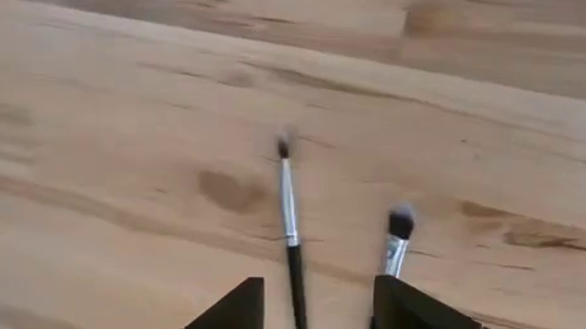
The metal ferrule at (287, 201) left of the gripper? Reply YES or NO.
YES
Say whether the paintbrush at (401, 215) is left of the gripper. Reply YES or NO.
NO
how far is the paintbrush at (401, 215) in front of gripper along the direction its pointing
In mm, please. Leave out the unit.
66
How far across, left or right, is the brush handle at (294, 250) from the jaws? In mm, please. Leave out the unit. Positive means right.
-8
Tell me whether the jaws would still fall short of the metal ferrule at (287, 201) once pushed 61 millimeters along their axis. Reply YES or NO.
YES
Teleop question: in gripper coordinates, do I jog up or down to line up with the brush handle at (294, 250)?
down
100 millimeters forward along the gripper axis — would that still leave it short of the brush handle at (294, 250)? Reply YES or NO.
NO
